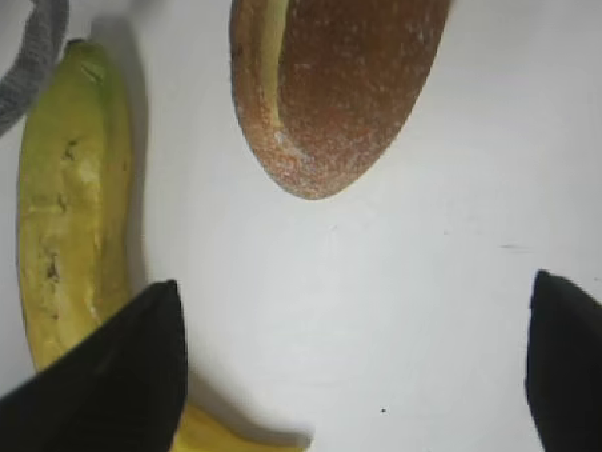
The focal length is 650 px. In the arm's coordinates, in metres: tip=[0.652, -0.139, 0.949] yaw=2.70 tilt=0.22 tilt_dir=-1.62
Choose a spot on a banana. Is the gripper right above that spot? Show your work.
Banana: at (72, 226)
Where the gripper would land: (379, 171)
Gap right in the image ≈ -0.118 m
Gap up in the image ≈ -0.018 m
Image right, in the arm's axes = (cos(yaw), sin(yaw)) = (cos(2.70), sin(2.70)) = (-0.904, 0.427)
Image up, in the arm's axes = (-sin(yaw), cos(yaw)) = (-0.427, -0.904)
Move = gap right × image right + gap up × image up = -0.118 × (-0.904, 0.427) + (-0.018) × (-0.427, -0.904) = (0.114, -0.034) m
New position = tip + move = (0.652, -0.139) + (0.114, -0.034) = (0.766, -0.173) m
Length of the move = √(0.114² + (-0.034)²) = 0.119 m
Lined up (within 0.02 m)? 0.119 ≥ 0.02, so no
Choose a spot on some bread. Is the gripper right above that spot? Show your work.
Bread: at (344, 32)
Where the gripper would land: (379, 171)
Gap right in the image ≈ -0.010 m
Gap up in the image ≈ 0.054 m
Image right, in the arm's axes = (cos(yaw), sin(yaw)) = (cos(2.70), sin(2.70)) = (-0.904, 0.427)
Image up, in the arm's axes = (-sin(yaw), cos(yaw)) = (-0.427, -0.904)
Move = gap right × image right + gap up × image up = -0.010 × (-0.904, 0.427) + 0.054 × (-0.427, -0.904) = (-0.014, -0.053) m
New position = tip + move = (0.652, -0.139) + (-0.014, -0.053) = (0.638, -0.192) m
Length of the move = √((-0.014)² + (-0.053)²) = 0.055 m
Lined up (within 0.02 m)? 0.055 ≥ 0.02, so no
